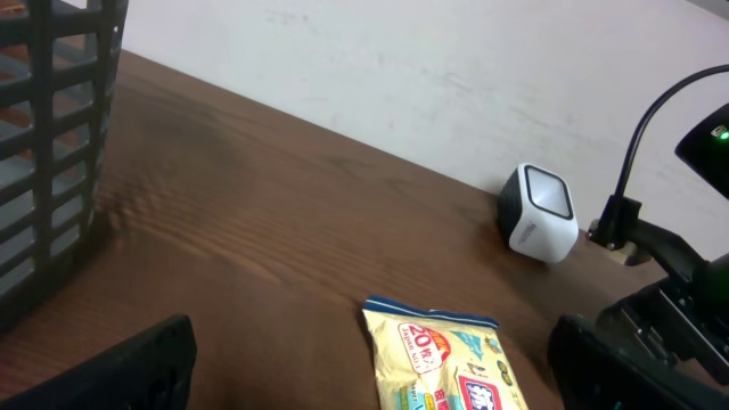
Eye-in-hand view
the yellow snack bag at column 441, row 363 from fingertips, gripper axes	5.3 centimetres to the right, 14.2 centimetres down, 11.3 centimetres forward
